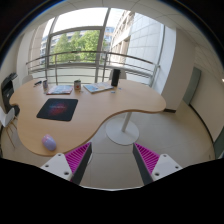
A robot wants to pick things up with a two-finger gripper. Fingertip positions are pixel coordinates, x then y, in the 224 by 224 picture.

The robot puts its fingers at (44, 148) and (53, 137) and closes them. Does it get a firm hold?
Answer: Yes

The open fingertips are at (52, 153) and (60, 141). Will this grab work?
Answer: No

